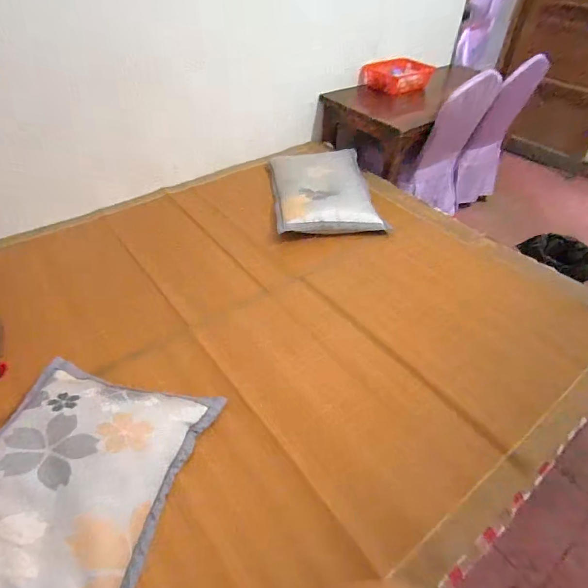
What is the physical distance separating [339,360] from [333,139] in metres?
1.404

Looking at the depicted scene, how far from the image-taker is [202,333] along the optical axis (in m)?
1.320

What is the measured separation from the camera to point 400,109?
2205 mm

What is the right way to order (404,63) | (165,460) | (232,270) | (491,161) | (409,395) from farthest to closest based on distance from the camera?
(491,161)
(404,63)
(232,270)
(409,395)
(165,460)

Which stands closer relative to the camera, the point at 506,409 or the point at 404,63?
the point at 506,409

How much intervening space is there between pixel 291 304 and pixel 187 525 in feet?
2.524

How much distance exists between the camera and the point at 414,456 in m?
1.027

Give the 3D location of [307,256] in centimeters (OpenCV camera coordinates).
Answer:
(5.4, -14.9, 156.0)

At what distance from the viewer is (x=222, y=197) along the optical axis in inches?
70.75

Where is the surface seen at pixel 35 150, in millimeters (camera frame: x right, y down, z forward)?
(-1052, -583, 1577)

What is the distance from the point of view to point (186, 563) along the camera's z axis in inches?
31.38

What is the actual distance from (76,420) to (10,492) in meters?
0.169

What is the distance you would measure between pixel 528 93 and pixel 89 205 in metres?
2.401

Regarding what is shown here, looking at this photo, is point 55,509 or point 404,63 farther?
point 404,63

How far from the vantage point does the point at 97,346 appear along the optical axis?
124.0cm

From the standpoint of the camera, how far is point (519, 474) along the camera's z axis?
3.145 ft

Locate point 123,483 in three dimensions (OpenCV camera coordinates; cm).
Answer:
(-37.0, 41.2, 84.4)

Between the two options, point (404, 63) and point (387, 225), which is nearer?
point (387, 225)

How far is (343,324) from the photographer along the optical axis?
1.319 m

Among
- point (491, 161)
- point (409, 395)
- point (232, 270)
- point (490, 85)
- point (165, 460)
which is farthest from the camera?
point (491, 161)

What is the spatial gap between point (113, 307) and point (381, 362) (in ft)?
3.026

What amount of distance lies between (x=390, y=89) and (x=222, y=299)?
1601 millimetres

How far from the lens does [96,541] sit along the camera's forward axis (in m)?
0.764
